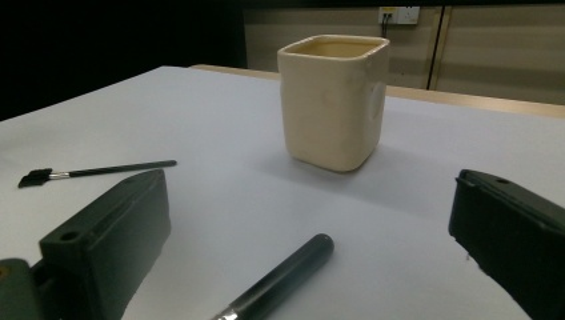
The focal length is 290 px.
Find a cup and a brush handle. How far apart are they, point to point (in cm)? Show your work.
Cup: at (332, 66), depth ~ 22.0 cm
Brush handle: at (81, 171), depth ~ 31.3 cm
Difference in the image plane ~ 27.0 cm
Depth difference = 31.3 - 22.0 = 9.3 cm
Straight-line distance = sqrt(difference in the image plane**2 + depth difference**2) = sqrt(27.0**2 + 9.3**2) = 28.6 cm
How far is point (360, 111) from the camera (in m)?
0.239
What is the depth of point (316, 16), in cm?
146.9
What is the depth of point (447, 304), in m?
0.164
